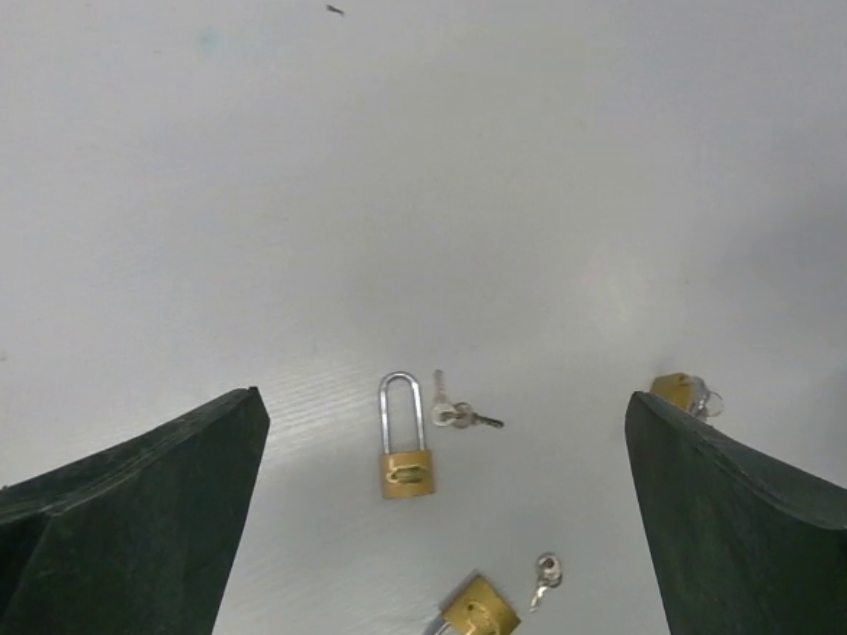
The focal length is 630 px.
Moving forward 0.17 meters along where it's aimed, does the hand stay short of the padlock at pixel 406,465? Answer yes or no.
No.
How much farther forward along the approach axis is the small silver key at pixel 550,573 than the fingertips in m?
0.043
To center the gripper on the padlock at pixel 406,465, go left or right?
left
